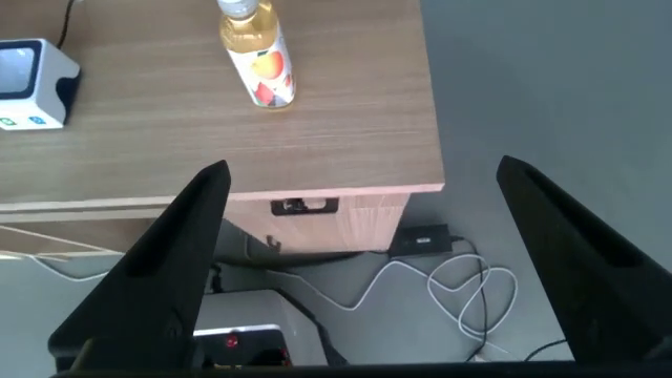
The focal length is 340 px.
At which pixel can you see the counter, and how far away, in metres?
(305,210), 0.566 metres

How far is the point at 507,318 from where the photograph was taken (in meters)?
1.082

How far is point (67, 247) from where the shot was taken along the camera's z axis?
1087 millimetres

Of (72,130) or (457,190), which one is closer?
(72,130)

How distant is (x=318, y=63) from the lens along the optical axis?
528 mm

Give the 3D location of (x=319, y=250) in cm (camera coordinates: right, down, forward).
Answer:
(-4.7, 19.4, 107.1)

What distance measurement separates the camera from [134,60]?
545 millimetres

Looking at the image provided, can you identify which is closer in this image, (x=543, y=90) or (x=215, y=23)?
(x=215, y=23)

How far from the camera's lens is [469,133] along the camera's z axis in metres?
1.292

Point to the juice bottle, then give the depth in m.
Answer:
(257, 53), 0.389 m

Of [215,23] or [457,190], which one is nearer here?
[215,23]

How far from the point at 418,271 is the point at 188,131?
892mm

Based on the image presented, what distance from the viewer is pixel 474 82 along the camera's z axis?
136.9 cm

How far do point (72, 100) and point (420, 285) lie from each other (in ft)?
3.353

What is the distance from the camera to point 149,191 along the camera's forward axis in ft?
1.532

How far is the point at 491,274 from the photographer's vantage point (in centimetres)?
112.7

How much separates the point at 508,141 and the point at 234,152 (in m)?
1.127

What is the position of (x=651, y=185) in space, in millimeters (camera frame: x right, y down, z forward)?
(1101, -10, 1188)

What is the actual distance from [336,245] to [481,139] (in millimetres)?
715
